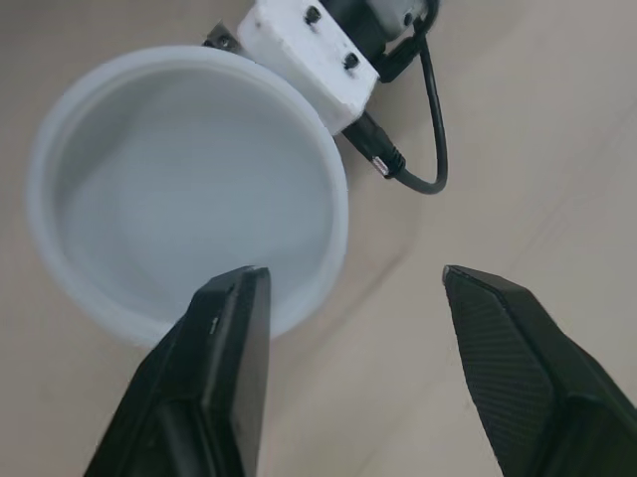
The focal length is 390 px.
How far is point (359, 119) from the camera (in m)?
0.151
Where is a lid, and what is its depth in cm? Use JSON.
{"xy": [180, 199], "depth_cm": 10.0}
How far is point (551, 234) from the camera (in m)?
0.341
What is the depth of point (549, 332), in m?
0.067
